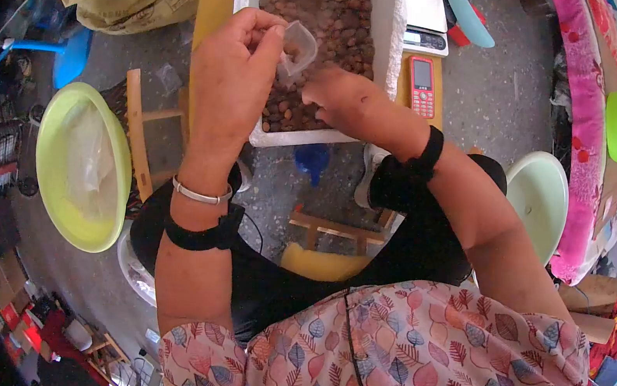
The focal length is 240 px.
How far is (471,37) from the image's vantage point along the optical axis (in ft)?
1.657

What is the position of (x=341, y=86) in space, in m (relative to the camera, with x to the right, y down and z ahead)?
(0.039, -0.128, 0.266)

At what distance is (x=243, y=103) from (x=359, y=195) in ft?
2.039

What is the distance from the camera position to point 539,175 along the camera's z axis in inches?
16.22

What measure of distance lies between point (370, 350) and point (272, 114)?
0.344 m

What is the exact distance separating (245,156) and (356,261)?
437 mm

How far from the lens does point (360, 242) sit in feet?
2.538

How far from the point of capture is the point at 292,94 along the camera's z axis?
0.353m

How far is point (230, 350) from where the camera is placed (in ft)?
0.710

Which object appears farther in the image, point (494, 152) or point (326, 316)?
point (494, 152)

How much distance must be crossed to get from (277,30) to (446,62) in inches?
30.30

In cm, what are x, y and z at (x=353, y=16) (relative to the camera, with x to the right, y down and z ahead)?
(6.7, -28.1, 29.9)

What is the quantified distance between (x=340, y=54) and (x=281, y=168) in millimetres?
453

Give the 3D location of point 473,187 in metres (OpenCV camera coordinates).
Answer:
(0.197, -0.004, 0.236)

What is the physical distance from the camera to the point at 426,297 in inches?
10.00

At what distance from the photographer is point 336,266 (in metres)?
0.468

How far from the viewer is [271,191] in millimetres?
755

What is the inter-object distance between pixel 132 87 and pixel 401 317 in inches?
23.99

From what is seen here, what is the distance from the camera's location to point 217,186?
0.636ft
